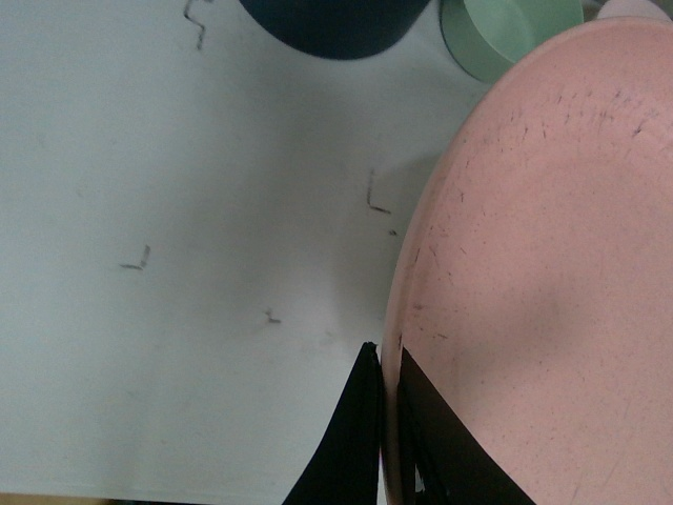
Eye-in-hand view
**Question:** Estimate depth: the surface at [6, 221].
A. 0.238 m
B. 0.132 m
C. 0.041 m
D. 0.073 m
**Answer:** A

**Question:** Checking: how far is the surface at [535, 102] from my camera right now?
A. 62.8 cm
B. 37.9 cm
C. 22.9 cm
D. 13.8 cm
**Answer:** D

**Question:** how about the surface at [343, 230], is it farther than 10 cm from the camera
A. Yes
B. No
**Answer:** A

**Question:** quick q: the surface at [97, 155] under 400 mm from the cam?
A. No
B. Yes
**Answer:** B

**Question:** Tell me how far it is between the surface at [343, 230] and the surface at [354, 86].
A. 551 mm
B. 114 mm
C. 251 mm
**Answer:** B

